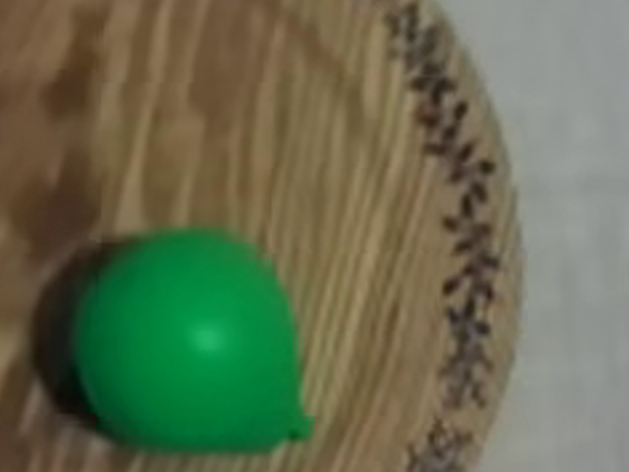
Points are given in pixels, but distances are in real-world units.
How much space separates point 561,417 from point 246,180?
0.505 feet

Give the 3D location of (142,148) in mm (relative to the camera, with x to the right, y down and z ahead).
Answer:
(-58, -30, 348)

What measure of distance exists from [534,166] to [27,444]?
22.2 cm

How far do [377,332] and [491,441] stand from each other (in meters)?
0.06

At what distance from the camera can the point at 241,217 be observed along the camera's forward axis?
36.0 centimetres

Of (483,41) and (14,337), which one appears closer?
(14,337)

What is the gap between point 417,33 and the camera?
1.297 ft

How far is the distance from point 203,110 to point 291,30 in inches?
1.89

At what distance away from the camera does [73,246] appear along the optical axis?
1.095 ft

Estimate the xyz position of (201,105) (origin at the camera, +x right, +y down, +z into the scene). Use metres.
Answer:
(-0.039, -0.046, 0.359)

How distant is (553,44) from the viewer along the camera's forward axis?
422 millimetres

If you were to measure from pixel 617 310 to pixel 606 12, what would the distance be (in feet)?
0.43

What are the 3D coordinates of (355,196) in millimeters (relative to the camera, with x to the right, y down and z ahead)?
(15, -15, 378)

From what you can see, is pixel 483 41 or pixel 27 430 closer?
pixel 27 430

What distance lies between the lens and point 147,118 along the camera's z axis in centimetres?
35.1

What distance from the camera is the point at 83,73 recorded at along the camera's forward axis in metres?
0.34

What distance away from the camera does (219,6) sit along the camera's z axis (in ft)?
1.21

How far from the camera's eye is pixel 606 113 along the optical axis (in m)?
0.43

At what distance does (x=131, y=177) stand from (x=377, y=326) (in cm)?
10.2

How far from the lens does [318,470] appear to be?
353 millimetres
